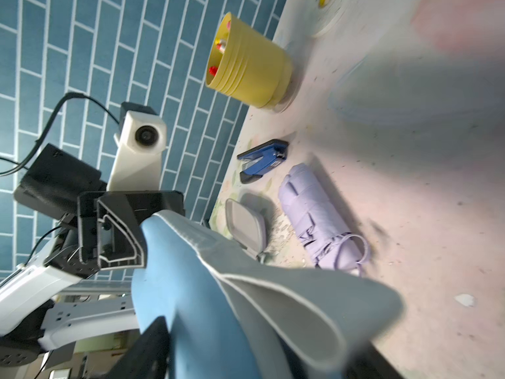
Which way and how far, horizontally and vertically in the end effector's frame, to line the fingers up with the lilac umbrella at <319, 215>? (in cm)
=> 9.6 to the right, then 6.1 down
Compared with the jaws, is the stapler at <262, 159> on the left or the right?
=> right
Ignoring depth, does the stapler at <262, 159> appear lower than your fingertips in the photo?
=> no
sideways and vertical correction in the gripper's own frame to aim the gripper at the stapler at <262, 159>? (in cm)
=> 3.3 to the right, then 5.0 down
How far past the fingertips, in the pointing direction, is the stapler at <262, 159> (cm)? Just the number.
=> 37.4
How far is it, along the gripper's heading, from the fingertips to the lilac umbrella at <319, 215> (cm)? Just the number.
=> 18.7
